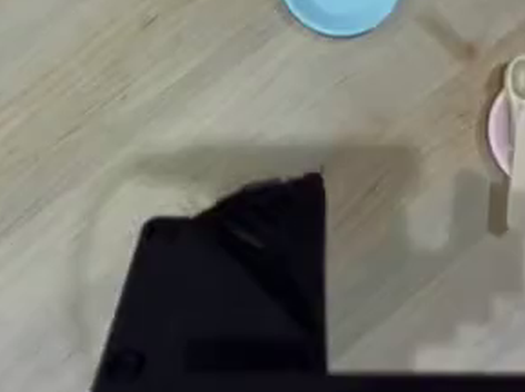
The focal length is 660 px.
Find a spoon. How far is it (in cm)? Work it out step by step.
Location: (524, 80)
Edges: (524, 55), (524, 213)
Apparent span = 213 - 55 = 158 px
Actual span: about 10.1 cm
Distance = focal length * actual span / apparent span = 660 * 10.1 / 158 = 42.2 cm
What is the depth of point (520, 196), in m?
0.419
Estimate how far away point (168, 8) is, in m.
0.421
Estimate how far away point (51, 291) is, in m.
0.394
